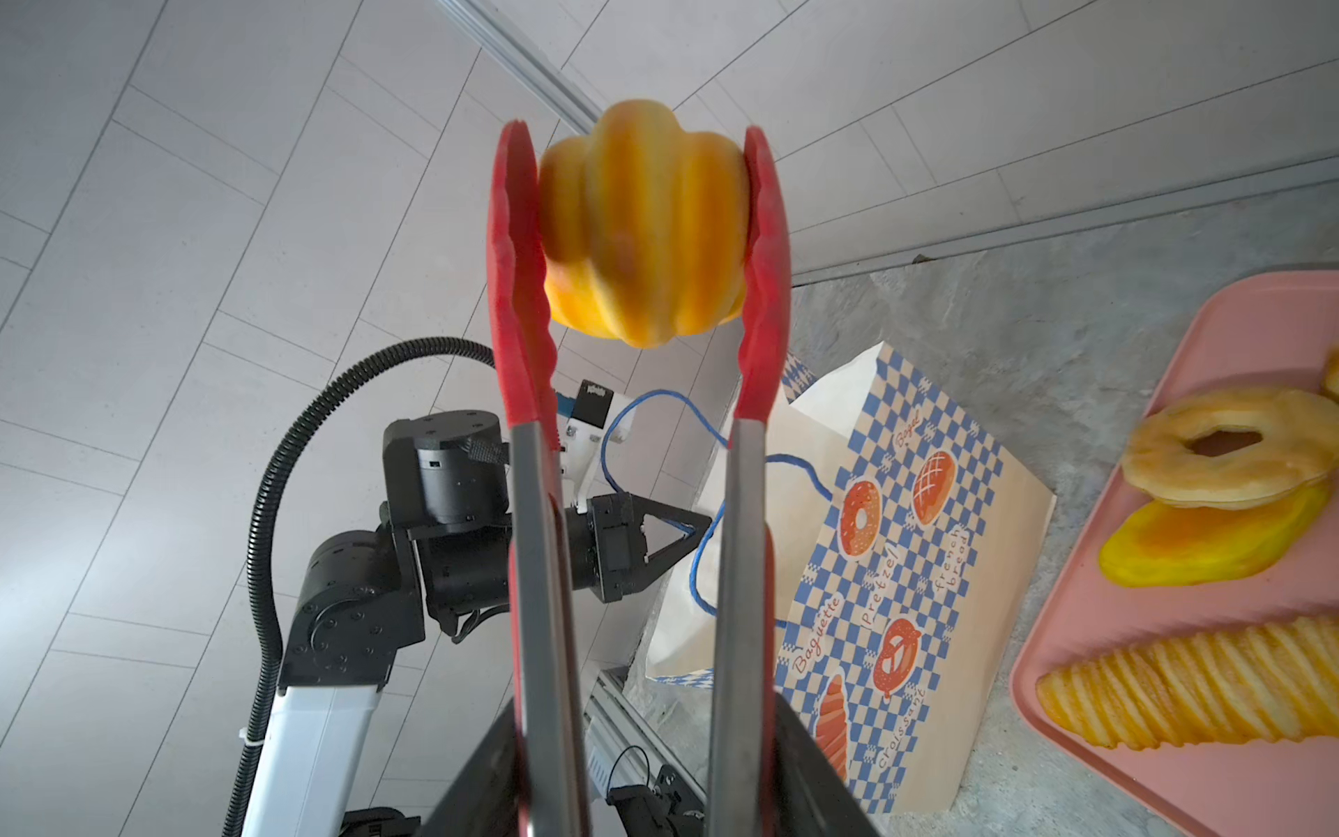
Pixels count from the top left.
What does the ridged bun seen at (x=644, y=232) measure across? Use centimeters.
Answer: The estimated width of the ridged bun seen at (x=644, y=232) is 5.4 cm.
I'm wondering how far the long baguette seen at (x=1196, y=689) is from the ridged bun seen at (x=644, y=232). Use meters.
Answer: The segment joining the ridged bun seen at (x=644, y=232) and the long baguette seen at (x=1196, y=689) has a length of 0.451 m.
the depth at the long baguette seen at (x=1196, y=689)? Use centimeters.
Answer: The long baguette seen at (x=1196, y=689) appears at a camera distance of 30.5 cm.
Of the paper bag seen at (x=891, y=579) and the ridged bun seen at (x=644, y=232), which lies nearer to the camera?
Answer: Checking the paper bag seen at (x=891, y=579) against the ridged bun seen at (x=644, y=232), the one with less depth is the ridged bun.
